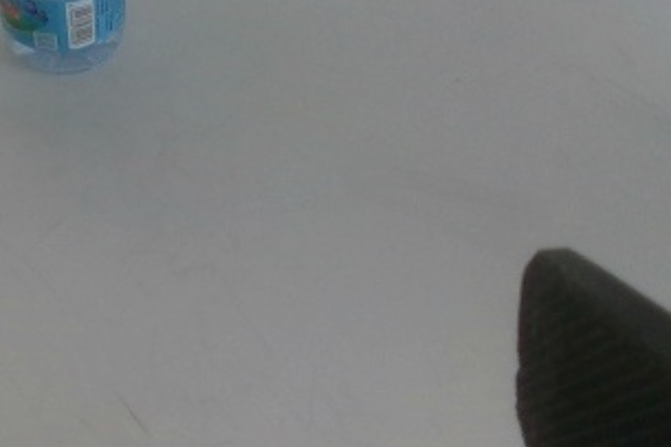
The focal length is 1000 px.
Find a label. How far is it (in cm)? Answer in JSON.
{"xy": [53, 25], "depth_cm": 48.6}
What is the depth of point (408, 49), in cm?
53.9
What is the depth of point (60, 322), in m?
0.430
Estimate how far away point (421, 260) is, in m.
0.454
